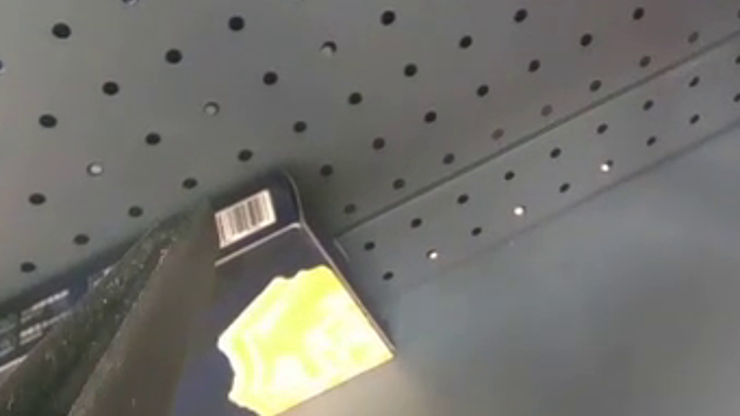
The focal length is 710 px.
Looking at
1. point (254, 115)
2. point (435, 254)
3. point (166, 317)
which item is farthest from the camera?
point (435, 254)

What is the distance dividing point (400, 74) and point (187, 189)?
9.7 cm

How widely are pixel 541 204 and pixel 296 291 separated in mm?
134

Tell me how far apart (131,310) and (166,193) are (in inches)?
7.91

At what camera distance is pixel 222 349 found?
30.1cm

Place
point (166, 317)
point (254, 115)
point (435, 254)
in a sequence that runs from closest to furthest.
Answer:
point (166, 317)
point (254, 115)
point (435, 254)

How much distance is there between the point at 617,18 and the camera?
0.974ft

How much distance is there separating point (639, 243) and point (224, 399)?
0.20 meters

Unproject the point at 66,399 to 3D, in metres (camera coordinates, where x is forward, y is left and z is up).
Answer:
(0.088, 0.037, -0.024)

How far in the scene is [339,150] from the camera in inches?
11.94

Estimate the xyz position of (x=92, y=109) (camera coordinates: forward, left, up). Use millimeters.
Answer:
(265, 97, 34)

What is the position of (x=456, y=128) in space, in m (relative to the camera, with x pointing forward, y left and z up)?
(0.312, -0.039, 0.034)

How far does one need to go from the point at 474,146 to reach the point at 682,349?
0.414 ft

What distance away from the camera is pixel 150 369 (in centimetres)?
10.2

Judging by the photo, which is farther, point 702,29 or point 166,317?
point 702,29

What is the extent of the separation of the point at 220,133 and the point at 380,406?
0.451 ft

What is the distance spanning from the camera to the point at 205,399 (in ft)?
1.04

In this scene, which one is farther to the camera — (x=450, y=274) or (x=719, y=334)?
(x=450, y=274)

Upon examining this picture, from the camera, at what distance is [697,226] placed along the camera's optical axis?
32.3cm

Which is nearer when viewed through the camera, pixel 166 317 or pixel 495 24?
pixel 166 317

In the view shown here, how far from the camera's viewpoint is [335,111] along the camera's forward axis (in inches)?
11.49

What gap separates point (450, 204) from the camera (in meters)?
0.34

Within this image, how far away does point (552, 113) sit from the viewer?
320mm
